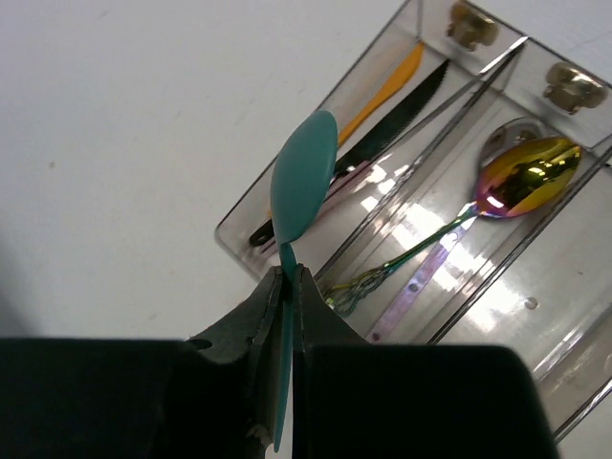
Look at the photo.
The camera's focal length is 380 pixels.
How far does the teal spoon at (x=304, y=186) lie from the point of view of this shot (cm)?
11.7 cm
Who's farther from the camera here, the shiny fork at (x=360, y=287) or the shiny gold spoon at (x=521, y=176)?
the shiny fork
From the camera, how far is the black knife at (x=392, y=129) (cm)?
29.9 cm
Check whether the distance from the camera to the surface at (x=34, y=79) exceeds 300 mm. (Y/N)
Y
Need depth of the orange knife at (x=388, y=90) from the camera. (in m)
0.304 m
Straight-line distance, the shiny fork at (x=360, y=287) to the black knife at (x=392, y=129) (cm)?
12.8 cm
